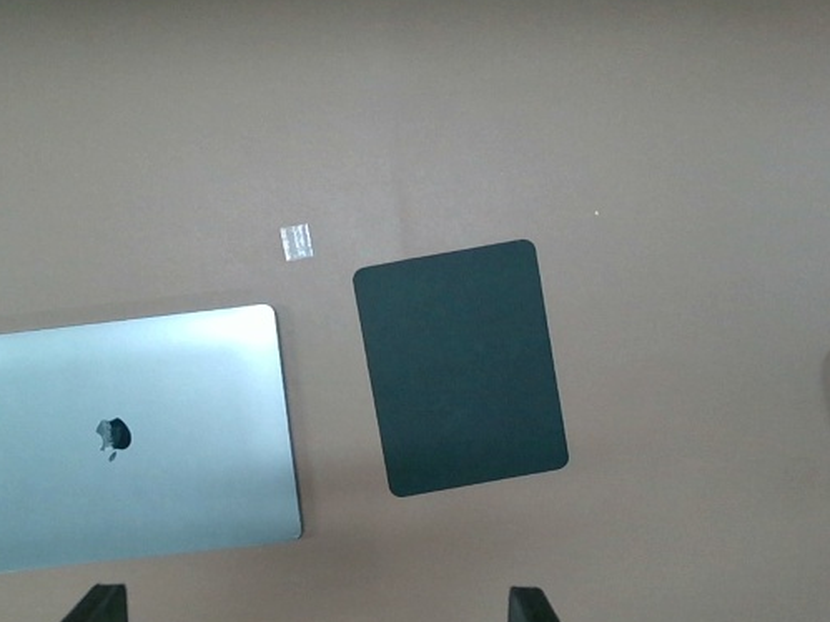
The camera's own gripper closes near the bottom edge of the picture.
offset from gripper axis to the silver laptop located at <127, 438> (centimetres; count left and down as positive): [20, 4]
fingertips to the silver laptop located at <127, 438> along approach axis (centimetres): 40
